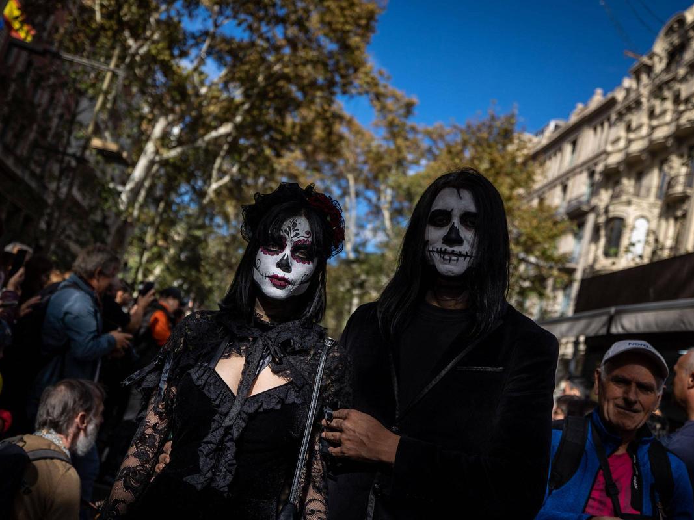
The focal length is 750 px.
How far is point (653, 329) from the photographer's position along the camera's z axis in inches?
282

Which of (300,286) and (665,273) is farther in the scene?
(665,273)

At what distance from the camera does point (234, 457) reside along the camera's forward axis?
8.11 feet

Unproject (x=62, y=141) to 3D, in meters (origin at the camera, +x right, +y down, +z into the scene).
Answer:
(-5.88, -2.45, 15.56)

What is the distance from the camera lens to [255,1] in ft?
54.2

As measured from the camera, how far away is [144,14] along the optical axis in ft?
52.2

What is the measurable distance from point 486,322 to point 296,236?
0.77 meters

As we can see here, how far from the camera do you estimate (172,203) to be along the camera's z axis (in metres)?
22.1

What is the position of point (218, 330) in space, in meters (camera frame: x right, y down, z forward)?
(-0.47, 0.26, 2.74)

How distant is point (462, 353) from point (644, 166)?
117 ft

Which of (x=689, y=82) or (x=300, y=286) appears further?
(x=689, y=82)

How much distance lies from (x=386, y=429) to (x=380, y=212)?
30950 millimetres

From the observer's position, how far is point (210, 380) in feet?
8.47

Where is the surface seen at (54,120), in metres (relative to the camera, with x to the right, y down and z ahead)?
(-10.86, -5.19, 28.05)

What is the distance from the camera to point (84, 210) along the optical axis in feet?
52.7

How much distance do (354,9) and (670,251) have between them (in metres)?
15.3

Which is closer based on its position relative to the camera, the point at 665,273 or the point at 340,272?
the point at 665,273

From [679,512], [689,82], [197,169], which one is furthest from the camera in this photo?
[689,82]

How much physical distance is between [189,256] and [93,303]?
16.3m

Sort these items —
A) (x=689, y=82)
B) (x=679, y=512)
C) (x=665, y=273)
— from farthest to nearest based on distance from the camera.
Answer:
(x=689, y=82)
(x=665, y=273)
(x=679, y=512)

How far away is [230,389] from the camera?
2608 millimetres

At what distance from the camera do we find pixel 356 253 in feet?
106

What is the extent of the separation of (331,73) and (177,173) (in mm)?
4785
